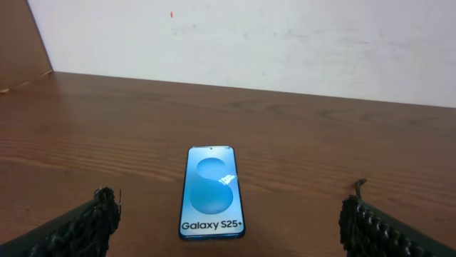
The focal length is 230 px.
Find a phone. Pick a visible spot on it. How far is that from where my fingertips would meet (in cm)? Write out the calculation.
Where the fingertips would meet: pixel (227, 210), depth ≈ 9.5 cm
Phone: pixel (211, 207), depth ≈ 28.4 cm
Forward = object depth - fingertip depth = 28.4 - 9.5 = 18.9 cm
Right of the fingertips ≈ -2.2 cm
Down from the fingertips ≈ 6.3 cm
Distance = sqrt(forward^2 + right^2 + down^2) = sqrt(18.9^2 + (-2.2)^2 + 6.3^2) = 20.0 cm
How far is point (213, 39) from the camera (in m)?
0.553
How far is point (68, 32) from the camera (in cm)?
58.0
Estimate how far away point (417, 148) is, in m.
0.431
